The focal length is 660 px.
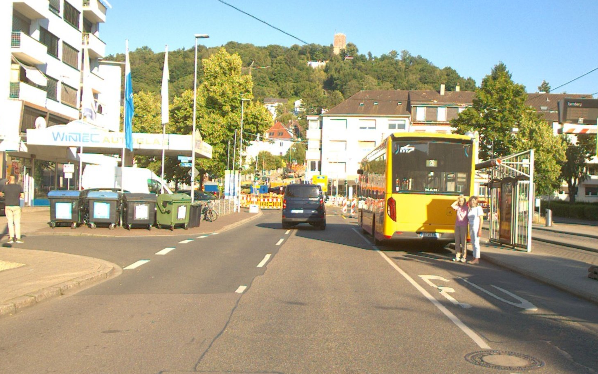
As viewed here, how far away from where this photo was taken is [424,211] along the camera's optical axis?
18.2m

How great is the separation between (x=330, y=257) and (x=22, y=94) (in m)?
27.2

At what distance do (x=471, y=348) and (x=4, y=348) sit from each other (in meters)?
4.83

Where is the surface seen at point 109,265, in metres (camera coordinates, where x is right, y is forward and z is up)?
(-4.18, 14.82, -1.65)

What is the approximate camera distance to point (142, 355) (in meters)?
6.42

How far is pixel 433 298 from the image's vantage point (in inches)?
401

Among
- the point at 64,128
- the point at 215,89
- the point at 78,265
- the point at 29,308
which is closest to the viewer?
the point at 29,308

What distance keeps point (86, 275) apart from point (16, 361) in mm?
6245

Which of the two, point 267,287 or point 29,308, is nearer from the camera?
point 29,308

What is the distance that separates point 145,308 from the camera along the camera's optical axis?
9300 millimetres

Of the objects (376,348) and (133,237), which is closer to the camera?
(376,348)

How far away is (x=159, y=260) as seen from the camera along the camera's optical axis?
16167 millimetres

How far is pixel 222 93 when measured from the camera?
6103 cm

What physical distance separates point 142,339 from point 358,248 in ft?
41.9

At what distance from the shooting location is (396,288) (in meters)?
11.3

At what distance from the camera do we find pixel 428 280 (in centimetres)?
1264

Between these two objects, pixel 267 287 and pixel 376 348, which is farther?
pixel 267 287

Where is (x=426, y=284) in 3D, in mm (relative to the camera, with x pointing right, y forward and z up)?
(2341, 12002, -1698)

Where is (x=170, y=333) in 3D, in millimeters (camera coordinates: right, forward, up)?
(-1441, 7469, -1566)

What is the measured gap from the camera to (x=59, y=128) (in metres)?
37.3

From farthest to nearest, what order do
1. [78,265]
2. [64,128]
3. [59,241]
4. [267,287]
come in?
1. [64,128]
2. [59,241]
3. [78,265]
4. [267,287]

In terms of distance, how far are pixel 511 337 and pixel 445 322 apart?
923 mm

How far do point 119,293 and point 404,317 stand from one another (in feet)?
16.1
